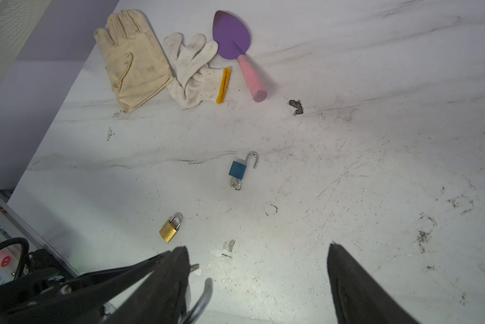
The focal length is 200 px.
1. If y increases upward from the bottom of the image, is the y of the blue padlock @ (237, 170) minus the y of the shut gold padlock @ (169, 230) positive or negative?
positive
2. Turned upside down by a half turn, would the image show the shut gold padlock @ (169, 230) in its left half?
no
3. Of two statements, 'the shut gold padlock @ (169, 230) is left of the centre' and 'the shut gold padlock @ (169, 230) is right of the centre', which is false, the second or the first?
the second
